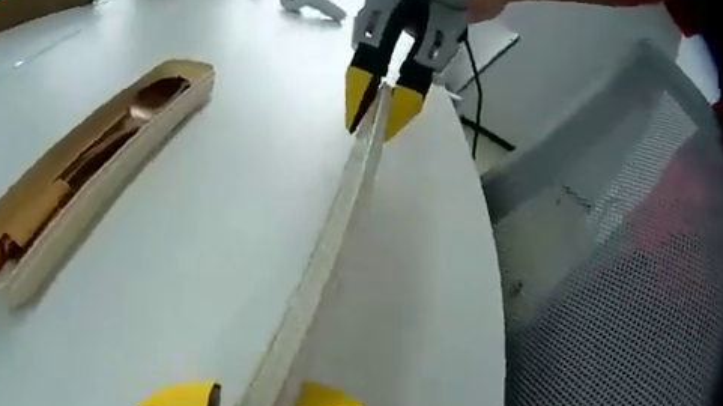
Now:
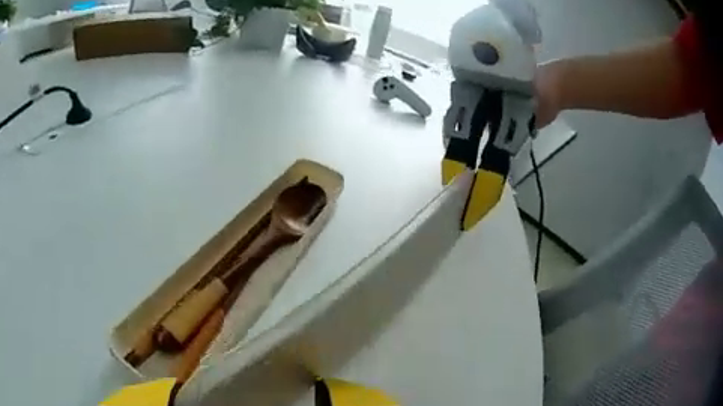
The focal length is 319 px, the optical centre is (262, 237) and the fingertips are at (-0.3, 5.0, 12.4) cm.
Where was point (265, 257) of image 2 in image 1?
[114, 151]
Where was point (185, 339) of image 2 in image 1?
[26, 242]
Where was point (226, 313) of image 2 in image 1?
[66, 208]
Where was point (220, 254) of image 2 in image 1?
[69, 158]
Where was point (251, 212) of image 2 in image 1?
[105, 115]
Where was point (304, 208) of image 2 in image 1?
[163, 99]
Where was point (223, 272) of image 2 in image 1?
[68, 173]
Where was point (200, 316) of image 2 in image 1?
[40, 218]
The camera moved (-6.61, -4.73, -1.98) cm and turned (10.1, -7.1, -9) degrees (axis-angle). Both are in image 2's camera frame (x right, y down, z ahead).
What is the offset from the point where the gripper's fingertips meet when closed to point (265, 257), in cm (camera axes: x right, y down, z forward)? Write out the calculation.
Same point in image 1: (114, 151)
Lens distortion: too large to triangulate
Depth by eye ~ 22.2 cm
Right of the camera = (x - centre x) * depth / focal length = (265 - 262) * 22.2 / 319 = 0.2 cm
Down from the camera = (y - centre y) * depth / focal length = (257 - 237) * 22.2 / 319 = 1.4 cm
From the fingertips = (right, down, depth) - fingertips = (0.2, 1.4, 22.2) - (-0.3, 5.0, 12.4) = (0.5, -3.6, 9.8) cm
Between the fingers? no
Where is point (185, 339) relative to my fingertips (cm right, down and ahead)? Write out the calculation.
Same point in image 1: (26, 242)
Lens distortion: too large to triangulate
Depth by eye ~ 17.0 cm
Right of the camera ~ -4.3 cm
Down from the camera ~ 5.7 cm
From the fingertips = (right, down, depth) - fingertips = (-4.3, 5.7, 17.0) - (-0.3, 5.0, 12.4) = (-4.0, 0.7, 4.6) cm
Between the fingers? no
